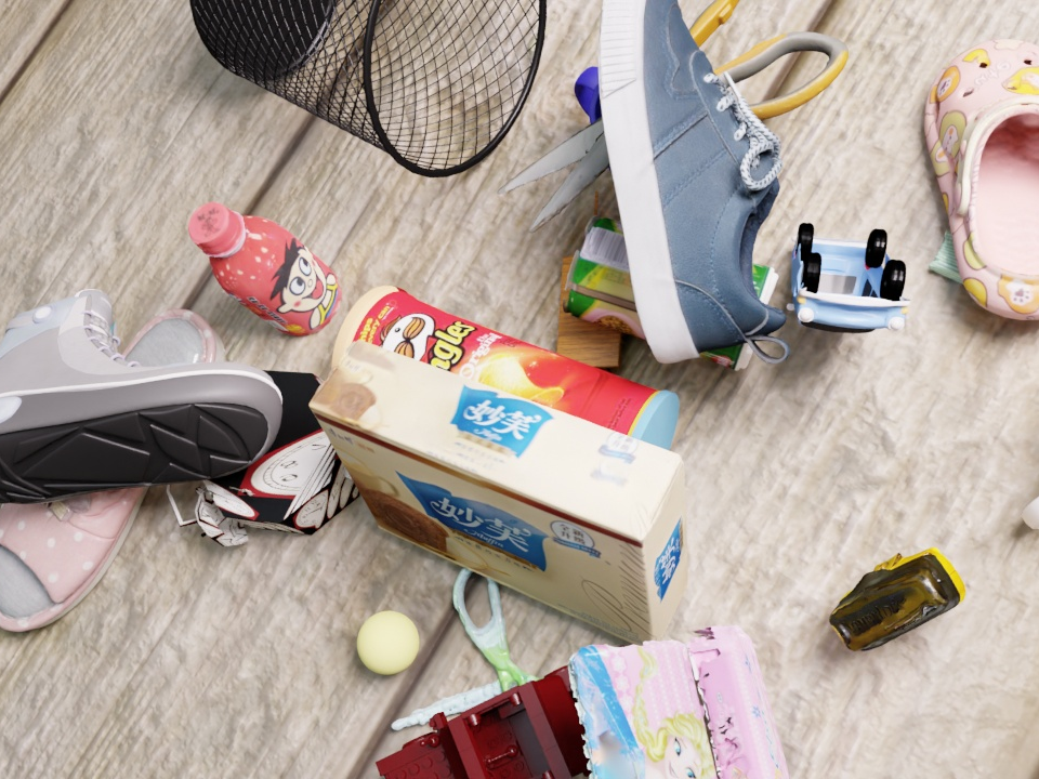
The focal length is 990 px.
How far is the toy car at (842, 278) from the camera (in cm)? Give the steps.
Opposite edges: (791, 278), (906, 278)
Physical size across the view ≈ 6.6 cm
Size in the image = 906 - 791 = 115 px
Depth = focal length · physical size / size in the image = 990 · 6.6 / 115 = 56.8 cm
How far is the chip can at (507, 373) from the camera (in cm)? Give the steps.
Opposite edges: (343, 320), (678, 403)
Physical size across the view ≈ 22.3 cm
Size in the image = √((678 - 343)² + (403 - 320)²) = 345 px
Depth = focal length · physical size / size in the image = 990 · 22.3 / 345 = 64.0 cm
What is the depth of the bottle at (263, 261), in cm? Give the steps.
Opposite edges: (192, 212), (332, 317)
Physical size across the view ≈ 12.3 cm
Size in the image = √((332 - 192)² + (317 - 212)²) = 175 px
Depth = focal length · physical size / size in the image = 990 · 12.3 / 175 = 69.6 cm
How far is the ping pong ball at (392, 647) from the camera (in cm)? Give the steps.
Opposite edges: (388, 610), (388, 675)
Physical size across the view ≈ 4.2 cm
Size in the image = 675 - 610 = 65 px
Depth = focal length · physical size / size in the image = 990 · 4.2 / 65 = 64.0 cm
